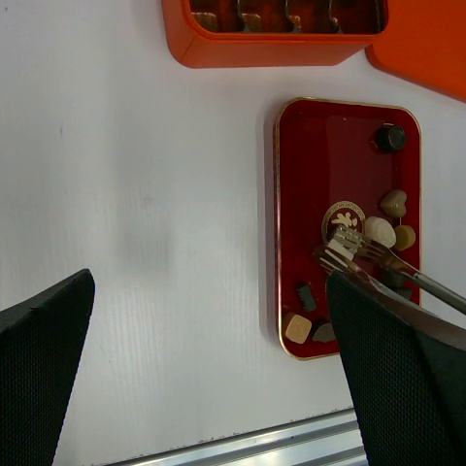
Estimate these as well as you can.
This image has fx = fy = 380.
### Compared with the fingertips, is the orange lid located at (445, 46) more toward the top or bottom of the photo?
The orange lid located at (445, 46) is nearer the top of the photo than the fingertips.

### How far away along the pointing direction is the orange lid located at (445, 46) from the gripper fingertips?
Roughly 344 mm.

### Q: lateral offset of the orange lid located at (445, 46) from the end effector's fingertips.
About 258 mm to the right, I think.

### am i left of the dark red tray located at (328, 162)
Yep

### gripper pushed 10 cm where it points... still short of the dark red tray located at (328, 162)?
Yep

